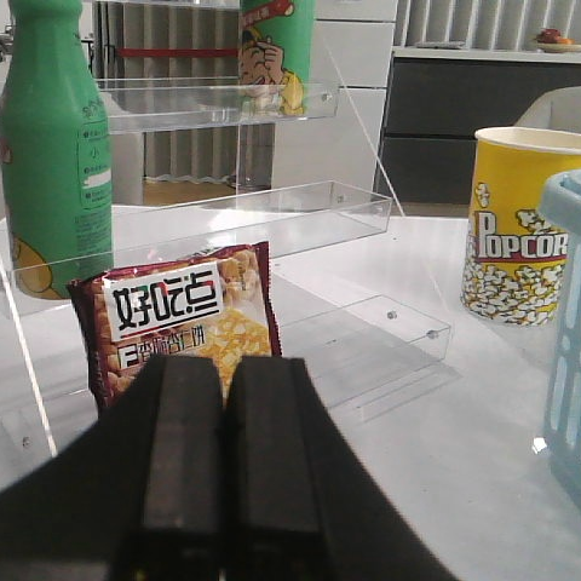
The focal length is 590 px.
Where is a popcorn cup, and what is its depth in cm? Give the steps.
Location: (515, 251)
Edge pixels: (526, 324), (545, 130)
Apparent size = √((545 − 526)² + (324 − 130)²) = 195 px
Physical size ≈ 19.4 cm
Depth = focal length × physical size / apparent size = 590 × 19.4 / 195 = 58.7 cm
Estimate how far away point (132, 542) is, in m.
0.07
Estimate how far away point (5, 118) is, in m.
0.35
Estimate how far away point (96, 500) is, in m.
0.07
